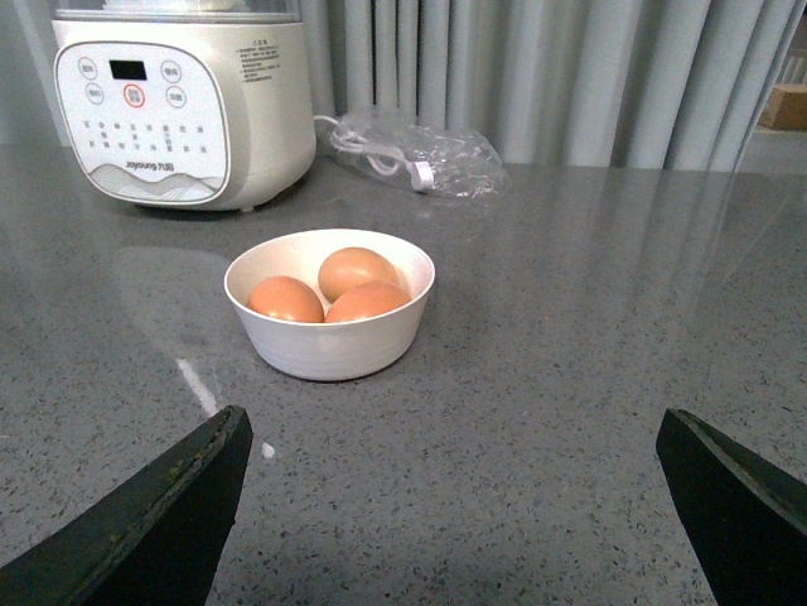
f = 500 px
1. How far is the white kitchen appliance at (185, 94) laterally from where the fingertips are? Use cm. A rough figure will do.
19 left
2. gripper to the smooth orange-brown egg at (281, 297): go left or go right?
left
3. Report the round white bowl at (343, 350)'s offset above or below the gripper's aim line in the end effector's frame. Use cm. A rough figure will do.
7 down
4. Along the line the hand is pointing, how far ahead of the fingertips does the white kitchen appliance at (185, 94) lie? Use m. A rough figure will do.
0.36
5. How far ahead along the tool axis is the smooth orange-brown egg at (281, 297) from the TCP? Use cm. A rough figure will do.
16
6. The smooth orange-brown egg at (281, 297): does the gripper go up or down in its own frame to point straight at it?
down
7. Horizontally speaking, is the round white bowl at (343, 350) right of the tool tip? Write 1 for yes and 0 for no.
0
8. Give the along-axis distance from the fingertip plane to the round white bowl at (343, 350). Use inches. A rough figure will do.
5
